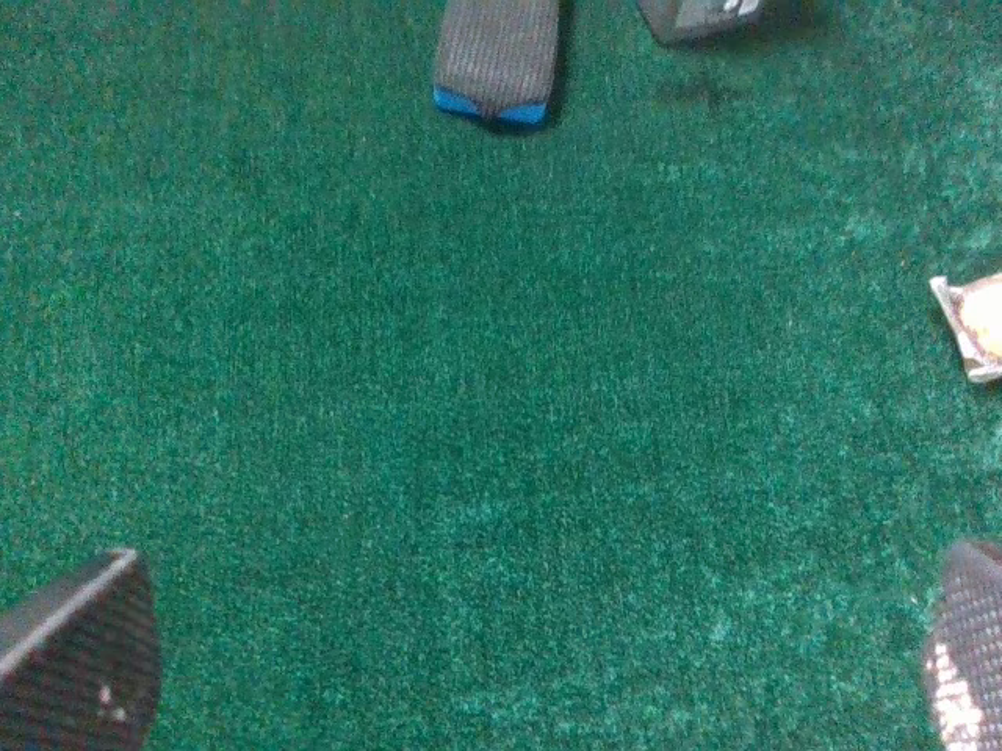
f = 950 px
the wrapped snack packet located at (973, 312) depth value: 0.420 m.
